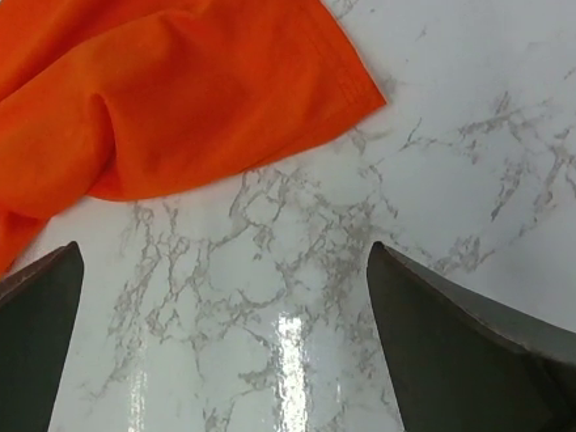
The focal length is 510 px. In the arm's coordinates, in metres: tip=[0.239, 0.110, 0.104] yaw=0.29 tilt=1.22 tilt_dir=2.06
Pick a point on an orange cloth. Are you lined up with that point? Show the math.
Orange cloth: at (160, 60)
Where the gripper would land, going straight down: (324, 290)
Gap right in the picture: about -0.070 m
Gap up in the picture: about 0.119 m
Picture right, in the arm's axes = (cos(yaw), sin(yaw)) = (cos(0.29), sin(0.29)) = (0.958, 0.286)
Picture up, in the arm's axes = (-sin(yaw), cos(yaw)) = (-0.286, 0.958)
Move = gap right * picture right + gap up * picture up = -0.070 * (0.958, 0.286) + 0.119 * (-0.286, 0.958) = (-0.101, 0.094) m
Target = tip + move = (0.239, 0.110) + (-0.101, 0.094) = (0.138, 0.204) m
Distance to move = sqrt((-0.101)^2 + 0.094^2) = 0.138 m
Lined up (within 0.02 m)? 0.138 >= 0.02, so no
